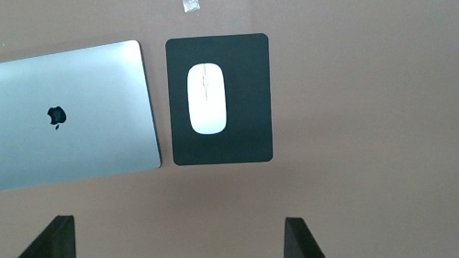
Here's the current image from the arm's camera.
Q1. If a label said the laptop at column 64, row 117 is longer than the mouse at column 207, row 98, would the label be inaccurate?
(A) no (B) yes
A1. (A) no

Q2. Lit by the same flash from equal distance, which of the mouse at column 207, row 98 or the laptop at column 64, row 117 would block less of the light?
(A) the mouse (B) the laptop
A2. (A) the mouse

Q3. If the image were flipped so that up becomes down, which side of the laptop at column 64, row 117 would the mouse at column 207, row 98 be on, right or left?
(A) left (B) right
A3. (B) right

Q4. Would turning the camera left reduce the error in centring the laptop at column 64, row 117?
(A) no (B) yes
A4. (B) yes

